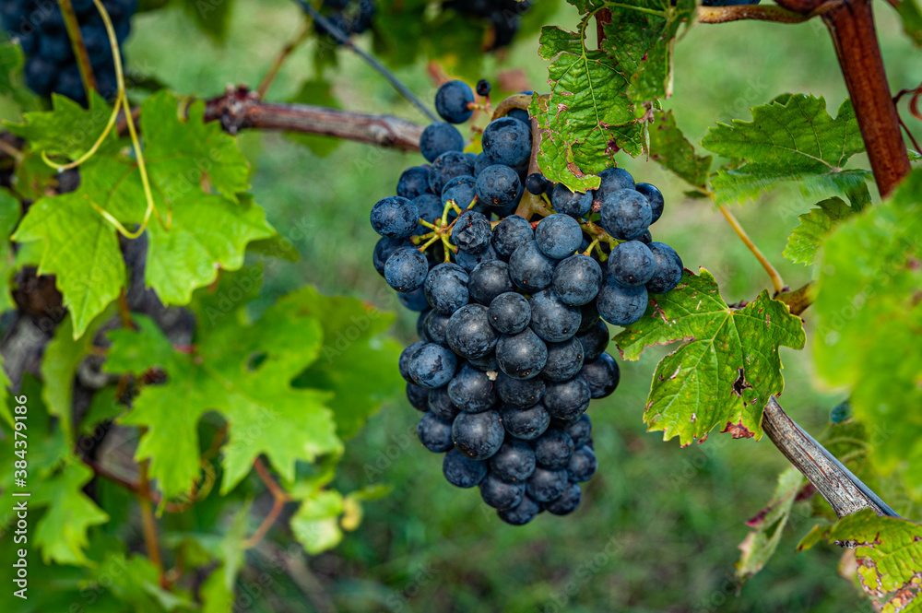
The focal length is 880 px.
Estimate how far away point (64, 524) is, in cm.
43.6
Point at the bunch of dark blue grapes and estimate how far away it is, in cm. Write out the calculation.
Position in the image: (514, 306)
Endpoints: (481, 88), (529, 520)
Size in pixels = sqrt((529 - 481)^2 + (520 - 88)^2) = 435 px
Actual size: about 14.1 cm
Distance from the camera = focal length * actual size / size in pixels = 880 * 14.1 / 435 = 28.5 cm
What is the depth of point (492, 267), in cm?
27.6
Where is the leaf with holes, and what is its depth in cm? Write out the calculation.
Position in the image: (711, 359)
Endpoints: (644, 419), (779, 301)
Size in pixels = sqrt((779 - 644)^2 + (419 - 301)^2) = 179 px
Actual size: about 5.9 cm
Distance from the camera = focal length * actual size / size in pixels = 880 * 5.9 / 179 = 29.0 cm
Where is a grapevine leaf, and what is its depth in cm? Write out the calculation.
Position in the image: (230, 391)
Endpoints: (106, 369), (331, 394)
Size in pixels = sqrt((331 - 106)^2 + (394 - 369)^2) = 226 px
Actual size: about 11.0 cm
Distance from the camera = focal length * actual size / size in pixels = 880 * 11.0 / 226 = 42.8 cm
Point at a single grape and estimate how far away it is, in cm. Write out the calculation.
Position in the image: (620, 302)
Endpoints: (598, 295), (645, 310)
Size in pixels = sqrt((645 - 598)^2 + (310 - 295)^2) = 49 px
Actual size: about 1.5 cm
Distance from the camera = focal length * actual size / size in pixels = 880 * 1.5 / 49 = 26.9 cm
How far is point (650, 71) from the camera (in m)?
0.248
